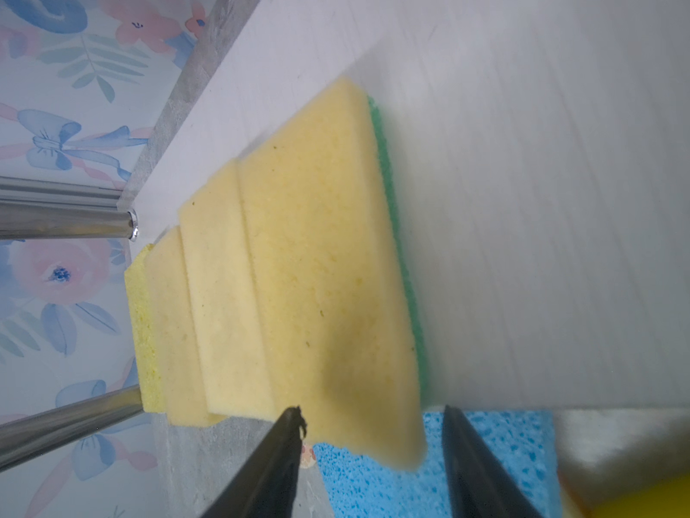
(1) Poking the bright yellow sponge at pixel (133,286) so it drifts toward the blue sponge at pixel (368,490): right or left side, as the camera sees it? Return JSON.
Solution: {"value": "left"}
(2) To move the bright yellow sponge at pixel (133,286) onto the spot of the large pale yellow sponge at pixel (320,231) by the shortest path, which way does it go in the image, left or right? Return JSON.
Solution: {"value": "right"}
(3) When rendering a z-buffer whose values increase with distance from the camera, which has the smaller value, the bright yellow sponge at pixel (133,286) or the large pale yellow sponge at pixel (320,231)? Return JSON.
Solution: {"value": "the large pale yellow sponge"}
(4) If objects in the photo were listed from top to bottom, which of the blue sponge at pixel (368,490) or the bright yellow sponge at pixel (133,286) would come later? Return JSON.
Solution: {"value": "the blue sponge"}
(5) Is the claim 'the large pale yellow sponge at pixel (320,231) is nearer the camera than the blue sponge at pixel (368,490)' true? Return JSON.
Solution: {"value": "yes"}
